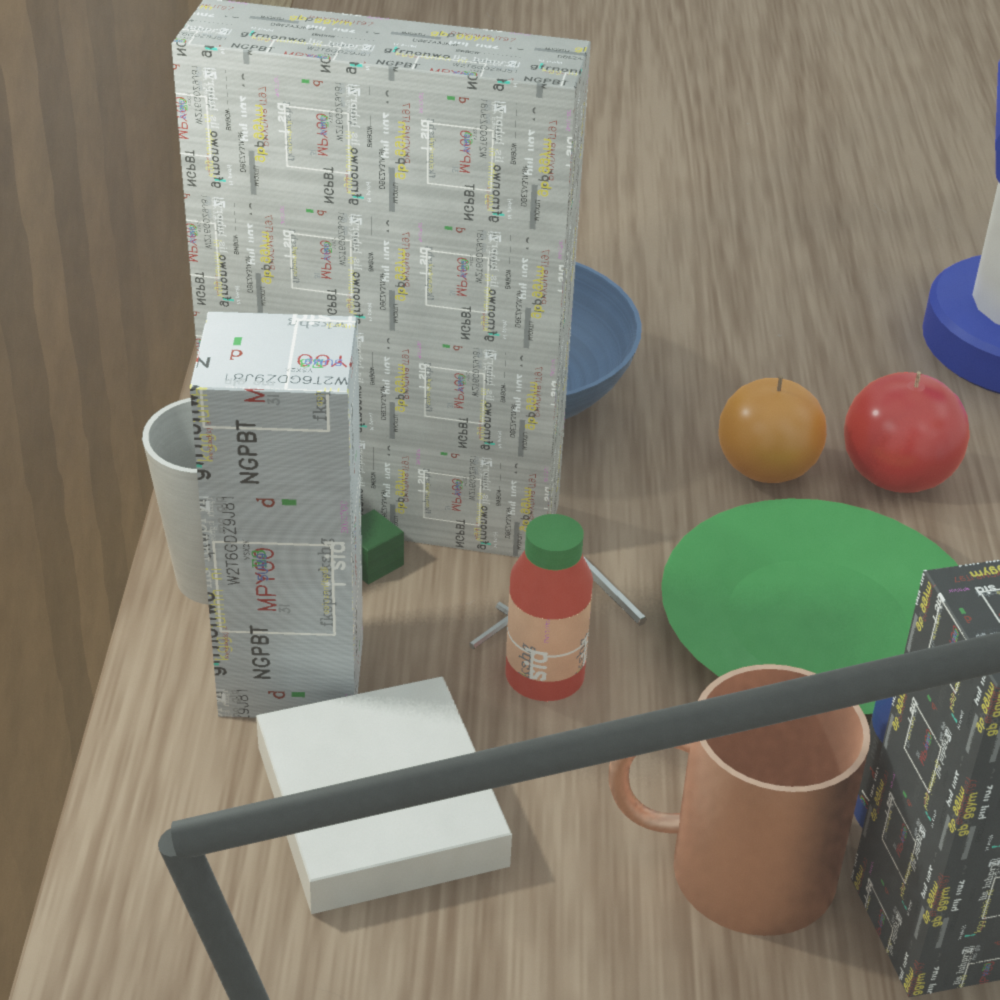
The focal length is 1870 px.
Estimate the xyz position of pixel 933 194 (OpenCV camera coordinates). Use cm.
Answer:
(33.8, -23.8, 145.6)

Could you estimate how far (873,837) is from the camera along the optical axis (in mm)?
886

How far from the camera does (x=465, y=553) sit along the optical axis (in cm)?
110.4

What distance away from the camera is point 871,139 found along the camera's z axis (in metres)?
1.523

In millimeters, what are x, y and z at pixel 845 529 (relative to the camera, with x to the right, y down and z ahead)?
(206, 18, 1112)

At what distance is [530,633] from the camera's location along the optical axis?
38.69 inches

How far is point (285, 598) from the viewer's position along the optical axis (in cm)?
93.9

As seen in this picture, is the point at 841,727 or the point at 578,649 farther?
the point at 578,649

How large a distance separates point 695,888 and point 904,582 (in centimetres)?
27.2

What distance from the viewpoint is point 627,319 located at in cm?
122.0

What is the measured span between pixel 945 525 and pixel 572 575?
29.3 cm

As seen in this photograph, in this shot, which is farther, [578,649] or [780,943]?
[578,649]

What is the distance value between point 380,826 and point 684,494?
343mm

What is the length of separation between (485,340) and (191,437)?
0.178m

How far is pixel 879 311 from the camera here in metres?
1.323

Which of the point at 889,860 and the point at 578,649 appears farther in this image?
the point at 578,649

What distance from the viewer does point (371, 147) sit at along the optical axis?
3.112 ft

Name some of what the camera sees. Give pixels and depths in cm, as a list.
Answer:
- mug (757, 828): 84.8 cm
